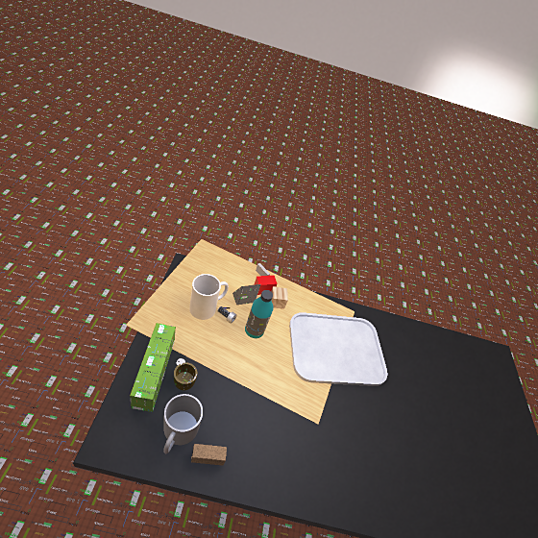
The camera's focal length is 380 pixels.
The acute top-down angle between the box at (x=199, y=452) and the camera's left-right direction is 2 degrees.
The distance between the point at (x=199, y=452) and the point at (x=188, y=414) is 103 millimeters.
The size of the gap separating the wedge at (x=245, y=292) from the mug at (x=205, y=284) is 30 millimeters.
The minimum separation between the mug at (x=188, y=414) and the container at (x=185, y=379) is 46 millimeters.
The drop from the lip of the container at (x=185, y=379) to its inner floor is 37 millimeters.
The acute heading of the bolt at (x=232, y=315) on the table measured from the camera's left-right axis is 34 degrees.
